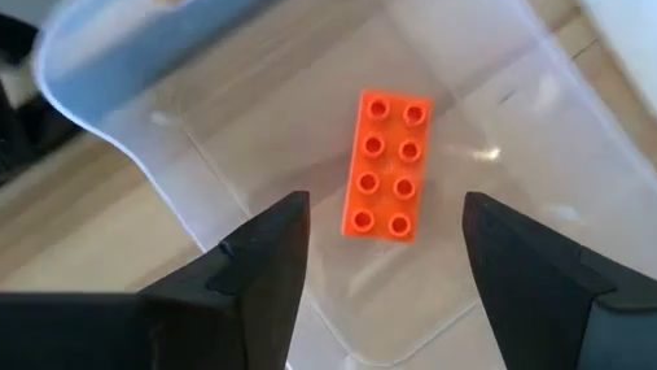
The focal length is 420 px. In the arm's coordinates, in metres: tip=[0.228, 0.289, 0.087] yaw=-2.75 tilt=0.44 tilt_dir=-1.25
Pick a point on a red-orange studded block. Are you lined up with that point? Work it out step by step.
Red-orange studded block: pixel (384, 162)
Spot straight below the gripper: (375, 200)
Offset right in the picture ≈ 0.003 m
Offset up in the picture ≈ 0.016 m
Picture right, in the arm's axes = (cos(yaw), sin(yaw)) = (cos(-2.75), sin(-2.75)) = (-0.924, -0.382)
Picture up, in the arm's axes = (-sin(yaw), cos(yaw)) = (0.382, -0.924)
Move = offset right * picture right + offset up * picture up = 0.003 * (-0.924, -0.382) + 0.016 * (0.382, -0.924) = (0.003, -0.016) m
New position = tip + move = (0.228, 0.289) + (0.003, -0.016) = (0.231, 0.273) m
Length of the move = sqrt(0.003^2 + (-0.016)^2) = 0.016 m
Lined up (within 0.02 m)? 0.016 < 0.02, so yes
